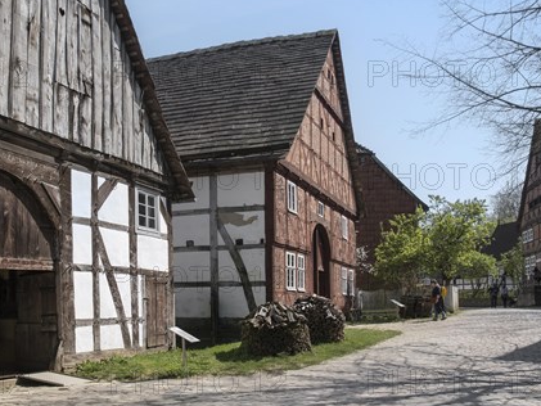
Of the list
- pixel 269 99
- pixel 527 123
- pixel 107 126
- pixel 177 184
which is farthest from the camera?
pixel 269 99

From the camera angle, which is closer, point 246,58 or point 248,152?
point 248,152

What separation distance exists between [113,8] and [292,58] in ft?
36.5

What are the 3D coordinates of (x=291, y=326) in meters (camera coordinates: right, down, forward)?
(0.44, 2.70, 15.44)

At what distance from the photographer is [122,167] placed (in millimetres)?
15978

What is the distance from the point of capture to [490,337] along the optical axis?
19832 millimetres

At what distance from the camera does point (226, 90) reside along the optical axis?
2502cm

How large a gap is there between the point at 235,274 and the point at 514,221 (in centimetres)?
6613

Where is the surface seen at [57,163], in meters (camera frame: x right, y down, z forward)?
(-4.24, -0.78, 13.92)

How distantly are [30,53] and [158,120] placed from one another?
4.67 metres

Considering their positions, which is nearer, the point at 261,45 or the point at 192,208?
the point at 192,208

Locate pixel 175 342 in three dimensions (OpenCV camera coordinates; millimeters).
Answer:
(-2454, 3598, 18155)

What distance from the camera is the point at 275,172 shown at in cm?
2104

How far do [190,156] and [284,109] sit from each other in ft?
11.8

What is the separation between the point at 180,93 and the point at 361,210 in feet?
43.8

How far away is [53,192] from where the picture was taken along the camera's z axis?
13729mm

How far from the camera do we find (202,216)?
2139cm

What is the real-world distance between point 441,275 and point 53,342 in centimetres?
3013

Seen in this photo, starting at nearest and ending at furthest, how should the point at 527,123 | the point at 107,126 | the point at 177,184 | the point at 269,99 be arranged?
1. the point at 527,123
2. the point at 107,126
3. the point at 177,184
4. the point at 269,99

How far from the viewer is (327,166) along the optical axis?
28.2m

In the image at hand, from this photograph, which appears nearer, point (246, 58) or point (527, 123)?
point (527, 123)

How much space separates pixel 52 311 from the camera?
1369 cm

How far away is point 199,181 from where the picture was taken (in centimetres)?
2157
